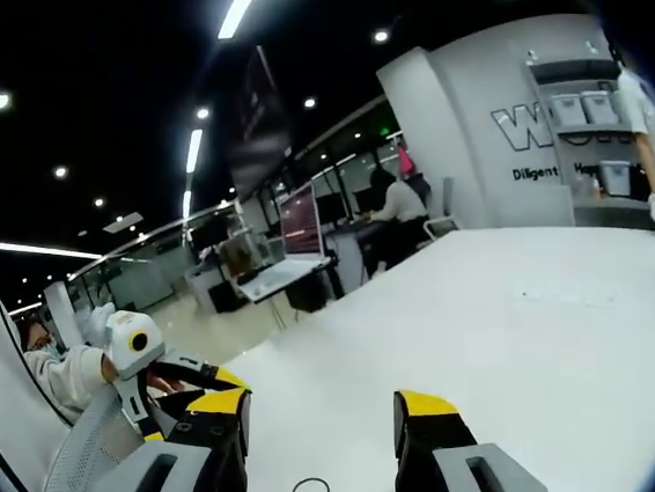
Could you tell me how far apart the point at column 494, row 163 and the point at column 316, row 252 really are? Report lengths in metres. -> Straight line: 2.13 m.
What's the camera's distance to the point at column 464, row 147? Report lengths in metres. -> 1.91 m or so.
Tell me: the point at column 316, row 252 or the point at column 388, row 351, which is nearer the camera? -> The point at column 388, row 351, it seems.
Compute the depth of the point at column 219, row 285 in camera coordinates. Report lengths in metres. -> Somewhere near 3.42 m.
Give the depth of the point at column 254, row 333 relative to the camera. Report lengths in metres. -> It's roughly 2.31 m from the lens.
